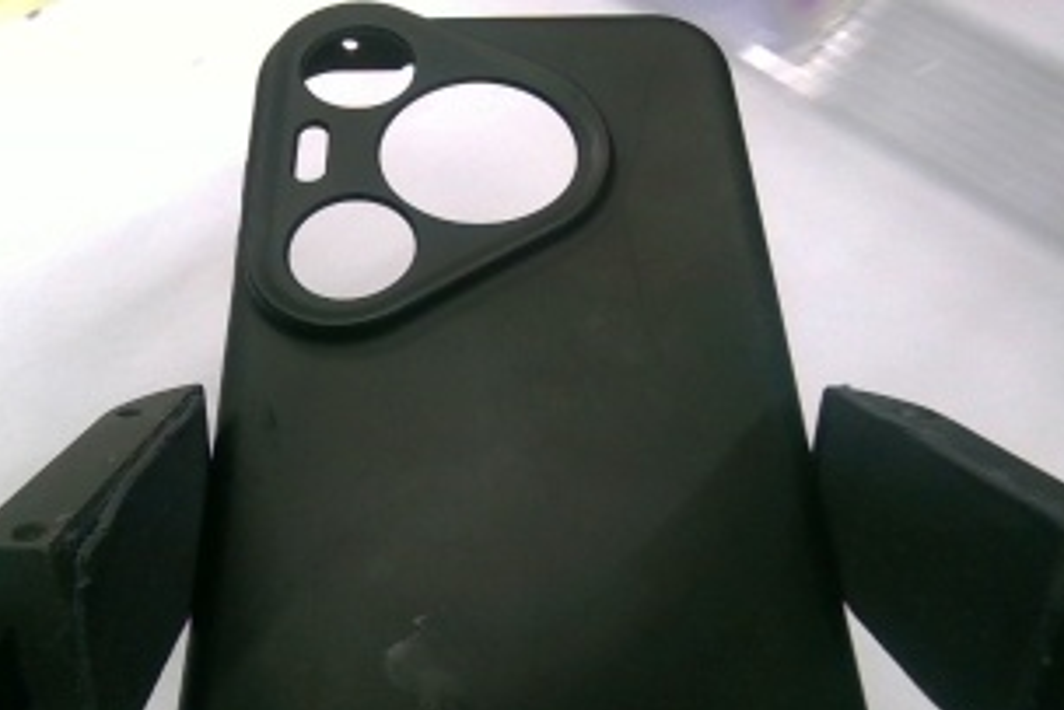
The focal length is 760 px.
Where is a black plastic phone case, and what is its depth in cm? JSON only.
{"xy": [519, 641], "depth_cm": 7.8}
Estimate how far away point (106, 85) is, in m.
0.23
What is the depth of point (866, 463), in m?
0.08
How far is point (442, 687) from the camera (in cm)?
7.7
